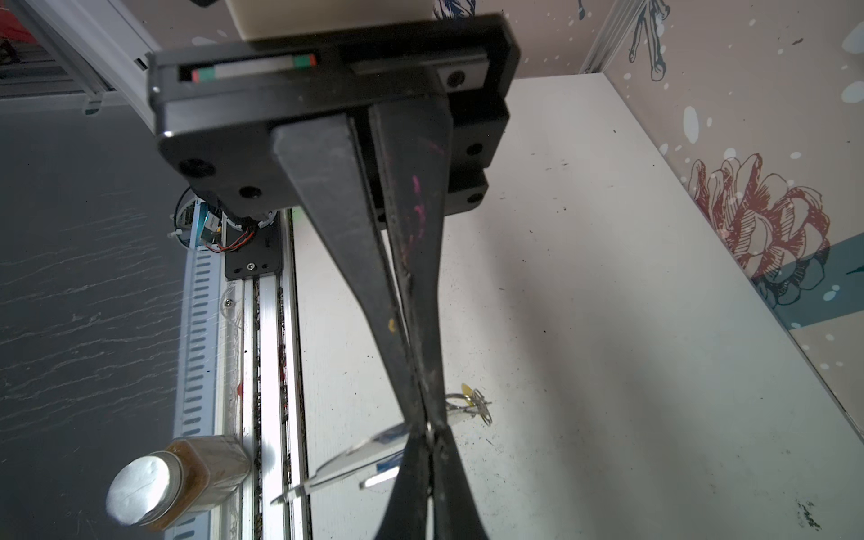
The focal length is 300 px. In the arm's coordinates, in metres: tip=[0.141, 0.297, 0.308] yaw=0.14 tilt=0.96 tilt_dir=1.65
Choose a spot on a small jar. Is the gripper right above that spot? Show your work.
Small jar: at (175, 482)
Where the gripper would land: (404, 438)
Error right in the image ~ -0.174 m
Error up in the image ~ -0.026 m
Image right, in the arm's axes = (cos(yaw), sin(yaw)) = (cos(0.14), sin(0.14)) = (0.990, 0.140)
Image up, in the arm's axes = (-sin(yaw), cos(yaw)) = (-0.140, 0.990)
Move = error right * image right + error up * image up = -0.174 * (0.990, 0.140) + (-0.026) * (-0.140, 0.990) = (-0.169, -0.050) m
Target = tip + move = (0.141, 0.297) + (-0.169, -0.050) = (-0.028, 0.247) m
Distance to move = sqrt((-0.169)**2 + (-0.050)**2) = 0.176 m
Lined up (within 0.02 m)? 0.176 >= 0.02, so no
